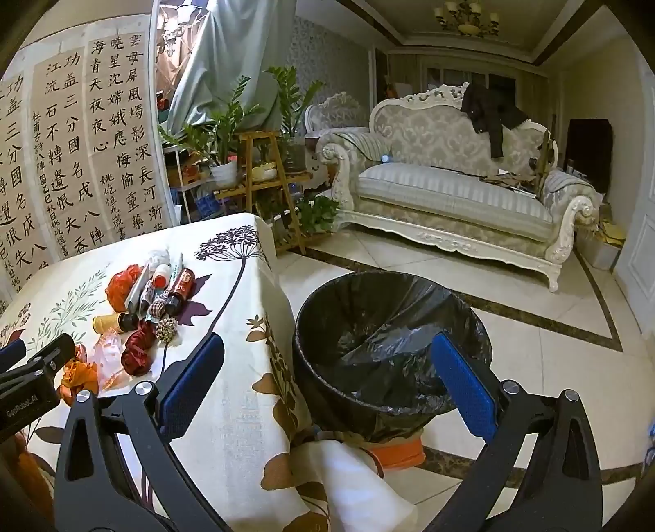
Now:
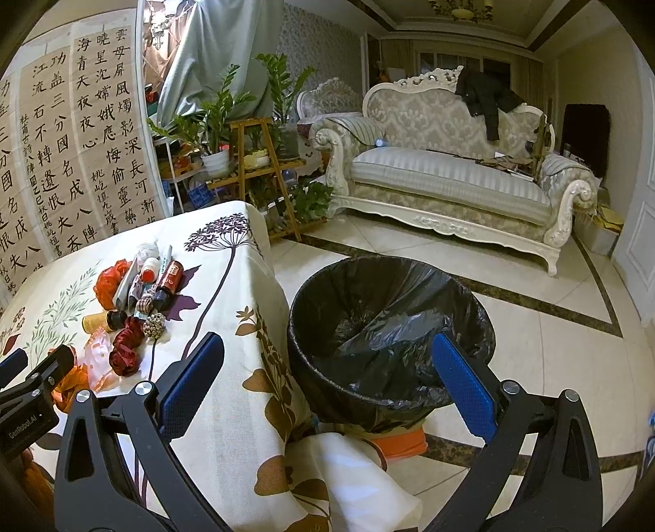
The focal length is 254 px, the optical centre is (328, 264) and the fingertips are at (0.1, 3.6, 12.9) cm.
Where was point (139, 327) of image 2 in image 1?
[151, 330]
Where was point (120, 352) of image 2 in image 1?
[133, 353]
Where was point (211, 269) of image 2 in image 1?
[222, 278]
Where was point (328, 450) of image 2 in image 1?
[327, 455]
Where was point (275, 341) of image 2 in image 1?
[281, 349]
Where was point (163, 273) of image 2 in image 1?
[175, 280]
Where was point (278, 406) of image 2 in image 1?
[284, 408]
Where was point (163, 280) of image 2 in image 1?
[175, 287]
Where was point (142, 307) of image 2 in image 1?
[154, 311]
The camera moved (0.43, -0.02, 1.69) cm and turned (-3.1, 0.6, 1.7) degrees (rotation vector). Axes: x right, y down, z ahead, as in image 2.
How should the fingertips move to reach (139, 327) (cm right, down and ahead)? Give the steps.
Match in image 1: (151, 330)
Lens distortion: too large to triangulate
Depth ≈ 20.4 cm
Right of the camera ≈ -19.7 cm
Down from the camera ≈ 6.7 cm
From the fingertips = (right, down, depth) - fingertips = (-19.7, 6.7, 20.4) - (0.1, 3.6, 12.9) = (-19.8, 3.1, 7.5) cm
Between the fingers? no
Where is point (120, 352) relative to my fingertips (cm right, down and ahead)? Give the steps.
Match in image 1: (133, 353)
Lens distortion: too large to triangulate
Depth ≈ 16.4 cm
Right of the camera ≈ -19.3 cm
Down from the camera ≈ 8.2 cm
From the fingertips = (right, down, depth) - fingertips = (-19.3, 8.2, 16.4) - (0.1, 3.6, 12.9) = (-19.4, 4.6, 3.5) cm
Between the fingers? no
